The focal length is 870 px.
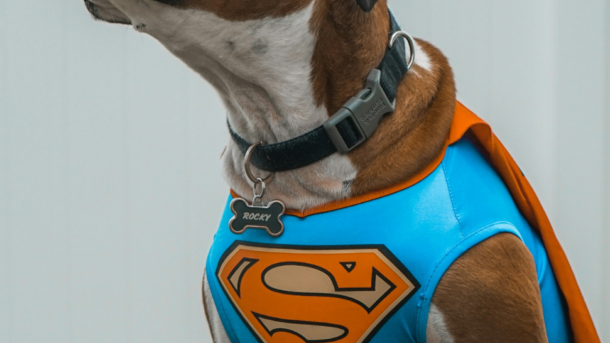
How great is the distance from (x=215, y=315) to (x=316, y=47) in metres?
0.64

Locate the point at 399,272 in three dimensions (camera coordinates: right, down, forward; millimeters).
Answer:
(179, 191, 1643)

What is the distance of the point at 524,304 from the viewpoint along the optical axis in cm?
169

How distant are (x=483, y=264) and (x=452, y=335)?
149 millimetres

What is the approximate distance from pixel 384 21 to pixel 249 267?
1.95ft

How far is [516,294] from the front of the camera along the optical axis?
5.52 feet

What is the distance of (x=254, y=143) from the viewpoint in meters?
1.81

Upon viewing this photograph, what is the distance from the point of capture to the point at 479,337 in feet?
5.47

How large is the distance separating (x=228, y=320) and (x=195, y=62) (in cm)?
55

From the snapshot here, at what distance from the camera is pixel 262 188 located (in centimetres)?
178

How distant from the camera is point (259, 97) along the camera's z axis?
179 centimetres

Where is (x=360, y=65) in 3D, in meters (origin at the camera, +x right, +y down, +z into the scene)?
(0.11, -0.22, 1.75)

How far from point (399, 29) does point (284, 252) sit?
0.55m

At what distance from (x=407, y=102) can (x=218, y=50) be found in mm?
401

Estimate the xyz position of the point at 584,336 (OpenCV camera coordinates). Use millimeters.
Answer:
(614, 362, 1891)

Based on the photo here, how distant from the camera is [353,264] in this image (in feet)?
5.43

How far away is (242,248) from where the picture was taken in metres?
1.78

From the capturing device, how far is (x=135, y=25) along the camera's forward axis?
1.77 meters
